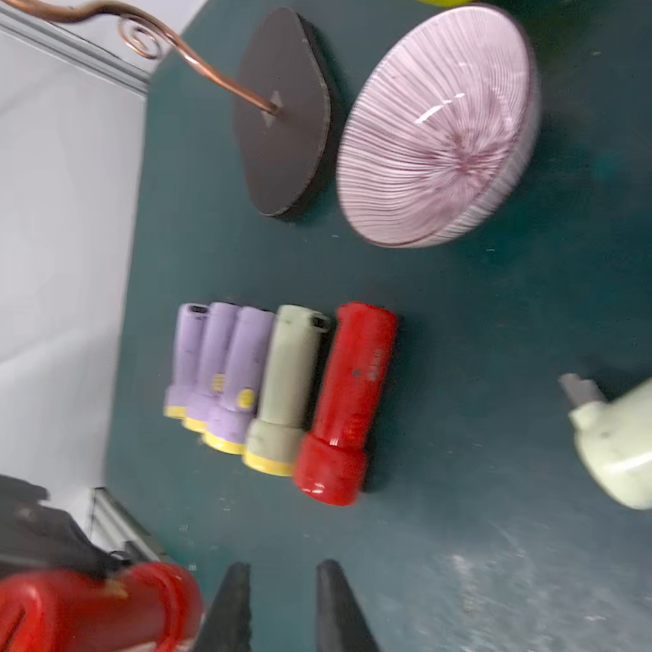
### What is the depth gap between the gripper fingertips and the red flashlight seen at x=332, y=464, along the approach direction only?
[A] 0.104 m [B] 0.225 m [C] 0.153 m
[C] 0.153 m

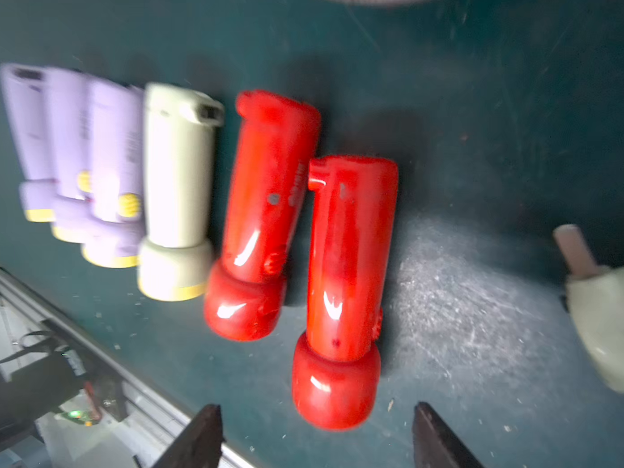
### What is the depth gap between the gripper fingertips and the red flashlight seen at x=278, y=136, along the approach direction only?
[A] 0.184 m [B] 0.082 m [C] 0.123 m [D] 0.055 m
[B] 0.082 m

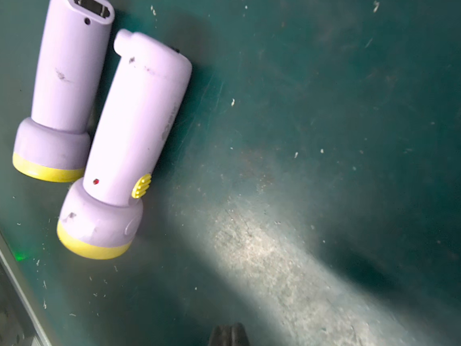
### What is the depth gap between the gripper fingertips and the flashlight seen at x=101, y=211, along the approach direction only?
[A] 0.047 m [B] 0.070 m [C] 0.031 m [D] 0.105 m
[B] 0.070 m

